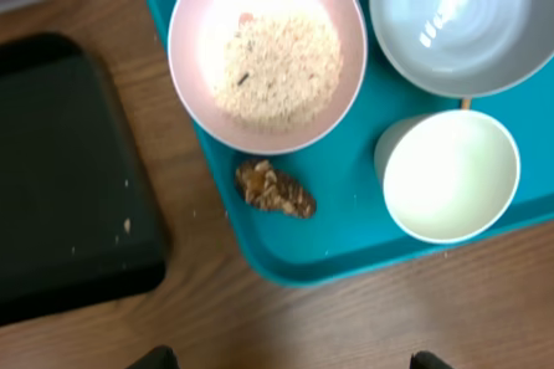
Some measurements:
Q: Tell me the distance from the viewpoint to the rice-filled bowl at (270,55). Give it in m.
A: 0.267m
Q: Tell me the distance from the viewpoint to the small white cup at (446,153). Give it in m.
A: 0.222m
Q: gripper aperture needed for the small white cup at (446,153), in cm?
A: 7.6cm
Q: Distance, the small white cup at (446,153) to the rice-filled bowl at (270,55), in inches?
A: 5.2in
